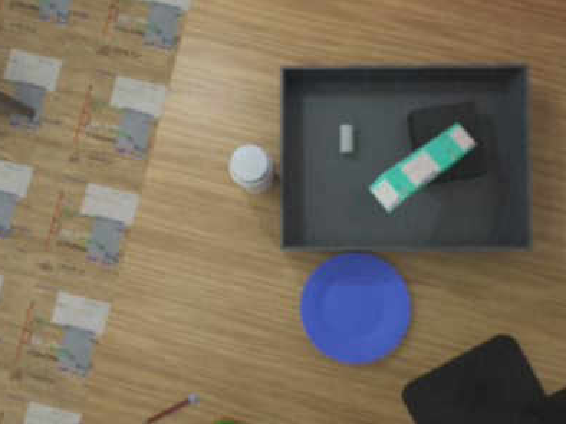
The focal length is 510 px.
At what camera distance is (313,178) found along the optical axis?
35.03 inches

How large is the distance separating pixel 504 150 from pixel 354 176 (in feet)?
0.873

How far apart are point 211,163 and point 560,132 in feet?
2.013

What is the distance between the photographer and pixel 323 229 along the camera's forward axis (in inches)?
34.77

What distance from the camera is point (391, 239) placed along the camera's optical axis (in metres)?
0.880

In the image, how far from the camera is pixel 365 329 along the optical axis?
0.869 m

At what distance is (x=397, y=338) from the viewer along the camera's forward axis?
85.5cm

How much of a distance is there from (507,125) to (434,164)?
0.225 m

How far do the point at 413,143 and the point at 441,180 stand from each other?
3.33 inches

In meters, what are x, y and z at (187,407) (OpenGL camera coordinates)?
(-0.166, -0.341, -0.869)

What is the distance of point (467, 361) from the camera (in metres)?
0.856

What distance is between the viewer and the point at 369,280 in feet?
2.869

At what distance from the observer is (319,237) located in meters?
0.882

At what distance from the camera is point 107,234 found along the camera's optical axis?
5.830 feet

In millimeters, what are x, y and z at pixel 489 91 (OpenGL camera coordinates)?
(361, 211, -895)

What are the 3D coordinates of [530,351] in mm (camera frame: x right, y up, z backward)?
(427, -240, -865)
